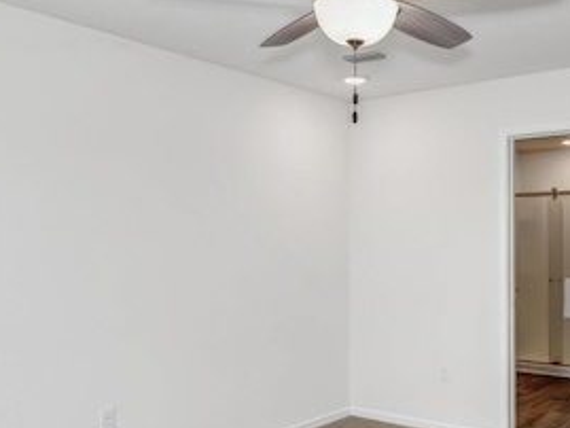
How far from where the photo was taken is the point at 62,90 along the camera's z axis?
136 inches

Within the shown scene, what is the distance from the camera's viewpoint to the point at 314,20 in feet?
7.76

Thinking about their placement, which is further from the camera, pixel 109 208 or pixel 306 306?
pixel 306 306

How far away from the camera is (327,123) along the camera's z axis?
4921 millimetres

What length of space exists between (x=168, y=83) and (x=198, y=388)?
1.80 m

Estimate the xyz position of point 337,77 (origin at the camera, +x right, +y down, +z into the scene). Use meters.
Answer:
(0.37, -0.90, 4.35)

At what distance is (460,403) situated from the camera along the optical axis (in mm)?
4418

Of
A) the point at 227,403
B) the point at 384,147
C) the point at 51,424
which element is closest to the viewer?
the point at 51,424

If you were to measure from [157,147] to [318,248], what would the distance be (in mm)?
1502

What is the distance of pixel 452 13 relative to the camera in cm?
306

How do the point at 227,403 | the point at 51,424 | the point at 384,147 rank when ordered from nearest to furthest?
the point at 51,424
the point at 227,403
the point at 384,147

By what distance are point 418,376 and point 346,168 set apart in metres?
1.67

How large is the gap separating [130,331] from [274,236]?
1.21m

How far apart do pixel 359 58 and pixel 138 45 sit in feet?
4.04

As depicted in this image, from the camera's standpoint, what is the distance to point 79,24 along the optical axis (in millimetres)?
3512

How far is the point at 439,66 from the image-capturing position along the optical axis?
4003 millimetres

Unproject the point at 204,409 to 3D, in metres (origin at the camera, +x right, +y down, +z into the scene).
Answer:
(-0.47, 1.20, 4.02)

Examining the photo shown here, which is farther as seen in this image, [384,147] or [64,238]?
[384,147]

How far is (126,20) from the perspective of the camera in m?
3.42

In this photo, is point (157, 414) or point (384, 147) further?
point (384, 147)

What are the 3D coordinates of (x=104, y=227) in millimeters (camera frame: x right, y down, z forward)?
(-918, 80, 3597)

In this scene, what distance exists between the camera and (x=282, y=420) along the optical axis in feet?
14.7

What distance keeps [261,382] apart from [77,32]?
236 centimetres
